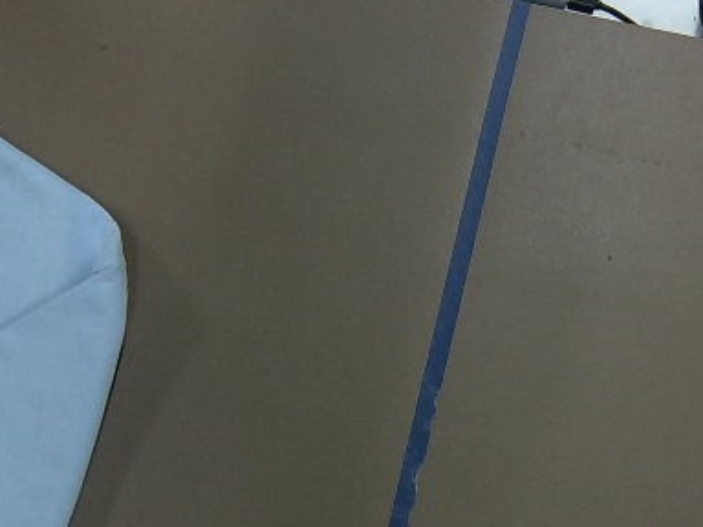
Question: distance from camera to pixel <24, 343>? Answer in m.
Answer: 0.443 metres.

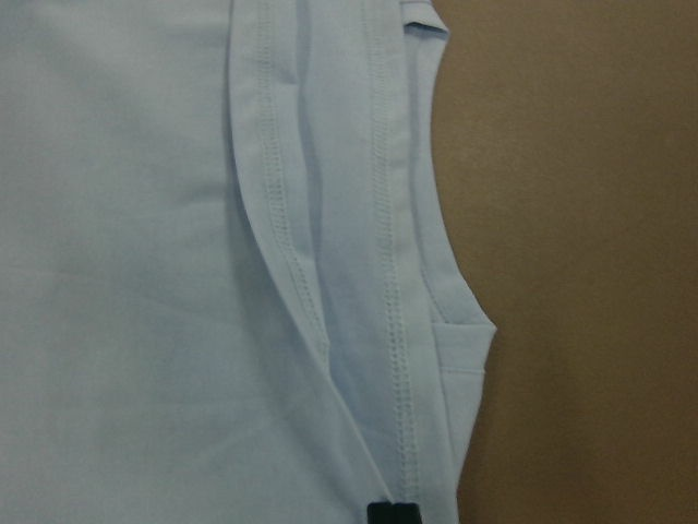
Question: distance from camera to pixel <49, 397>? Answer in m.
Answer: 0.185 metres.

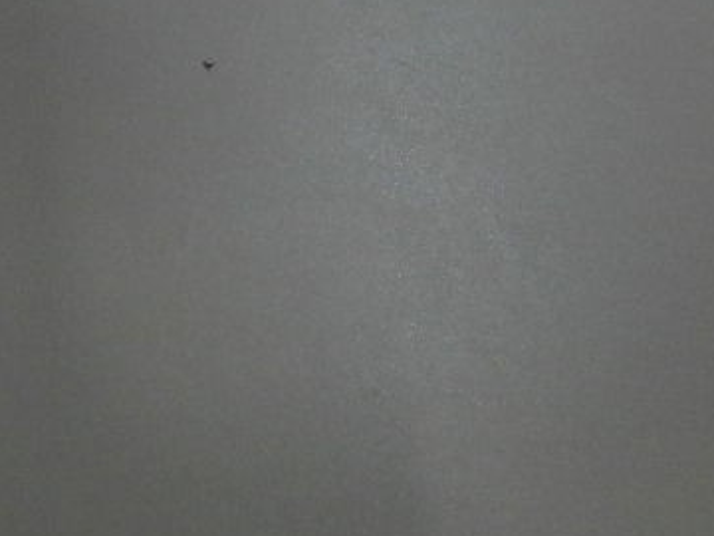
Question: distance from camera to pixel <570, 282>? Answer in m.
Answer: 0.289 metres.

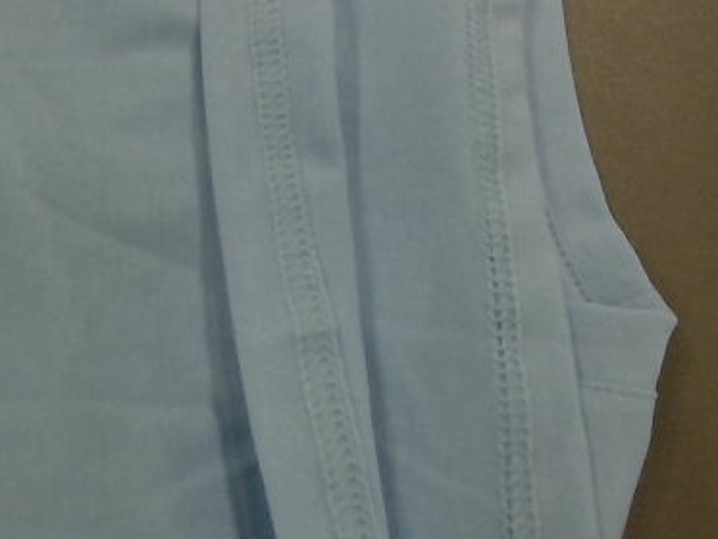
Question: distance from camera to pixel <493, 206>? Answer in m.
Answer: 0.210 metres.

